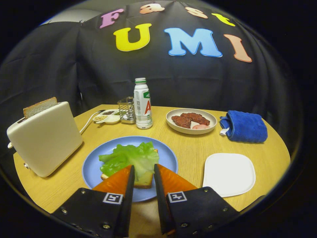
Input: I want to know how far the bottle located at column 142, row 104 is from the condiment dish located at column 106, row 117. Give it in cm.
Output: 22.8
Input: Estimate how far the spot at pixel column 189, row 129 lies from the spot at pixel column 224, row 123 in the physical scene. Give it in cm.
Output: 17.8
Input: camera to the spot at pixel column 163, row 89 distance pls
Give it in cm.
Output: 70.4
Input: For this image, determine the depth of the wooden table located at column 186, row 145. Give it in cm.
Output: 30.1
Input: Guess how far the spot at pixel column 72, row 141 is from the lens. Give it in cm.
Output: 23.6
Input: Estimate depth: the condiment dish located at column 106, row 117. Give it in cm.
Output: 48.1
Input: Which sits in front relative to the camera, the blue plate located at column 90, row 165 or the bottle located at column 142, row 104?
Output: blue plate
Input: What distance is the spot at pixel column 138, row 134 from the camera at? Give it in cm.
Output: 37.4
